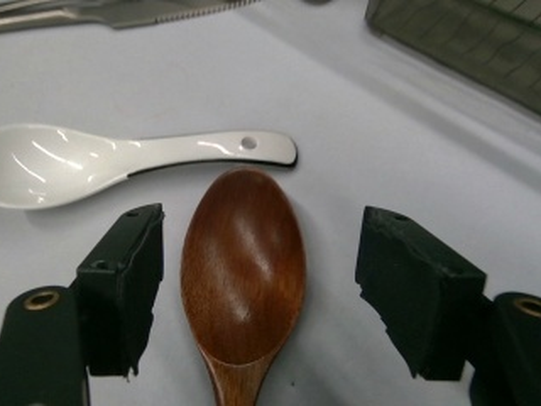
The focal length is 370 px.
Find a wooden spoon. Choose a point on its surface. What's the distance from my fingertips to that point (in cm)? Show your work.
Where the fingertips would meet: at (253, 224), depth ≈ 11.2 cm
Wooden spoon: at (244, 249), depth ≈ 12.4 cm
Forward = object depth - fingertip depth = 12.4 - 11.2 = 1.2 cm
Right of the fingertips ≈ -0.2 cm
Down from the fingertips ≈ 0.9 cm
Straight-line distance = sqrt(forward^2 + right^2 + down^2) = sqrt(1.2^2 + (-0.2)^2 + 0.9^2) = 1.5 cm
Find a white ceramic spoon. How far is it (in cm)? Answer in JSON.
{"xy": [34, 164], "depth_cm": 15.1}
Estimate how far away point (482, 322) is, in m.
0.063
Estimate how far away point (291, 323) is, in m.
0.110
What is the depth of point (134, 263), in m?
0.071
